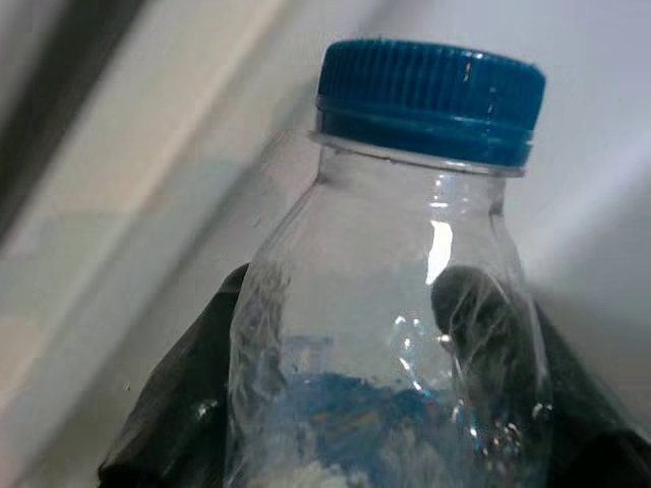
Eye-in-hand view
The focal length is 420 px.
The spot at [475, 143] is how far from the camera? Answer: About 6.1 centimeters
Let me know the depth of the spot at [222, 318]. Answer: About 7.4 centimeters
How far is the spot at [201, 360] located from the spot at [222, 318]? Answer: About 0.9 centimeters
